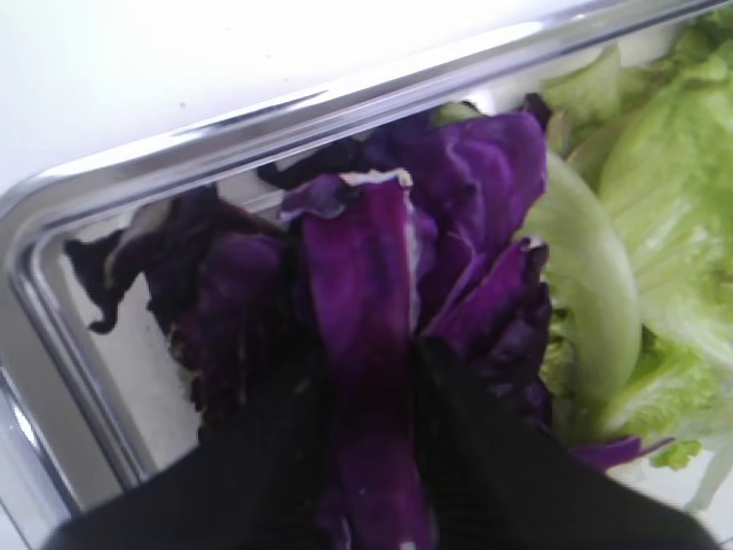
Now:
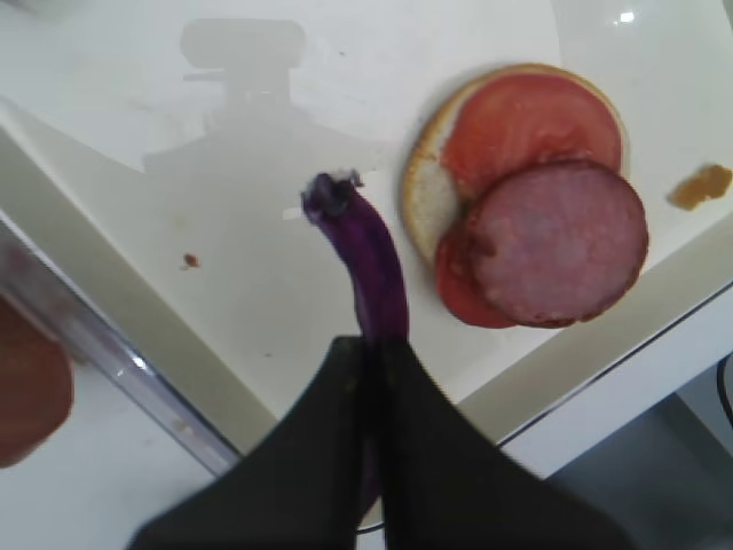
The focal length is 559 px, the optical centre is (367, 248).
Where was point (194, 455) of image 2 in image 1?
out of view
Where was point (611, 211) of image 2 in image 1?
out of view
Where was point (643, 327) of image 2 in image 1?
out of view
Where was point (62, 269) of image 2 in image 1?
out of view
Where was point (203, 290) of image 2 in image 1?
out of view
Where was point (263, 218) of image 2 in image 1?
out of view
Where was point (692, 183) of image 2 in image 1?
out of view
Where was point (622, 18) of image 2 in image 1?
out of view
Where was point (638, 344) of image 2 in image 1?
out of view
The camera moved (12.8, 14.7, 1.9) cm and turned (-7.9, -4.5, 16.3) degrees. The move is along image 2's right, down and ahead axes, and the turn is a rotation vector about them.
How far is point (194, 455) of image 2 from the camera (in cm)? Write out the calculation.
Same point in image 1: out of view, so can't triangulate
Depth by eye ≈ 22.0 cm
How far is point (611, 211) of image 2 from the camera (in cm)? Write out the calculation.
Same point in image 1: out of view, so can't triangulate
Depth by eye ≈ 19.0 cm
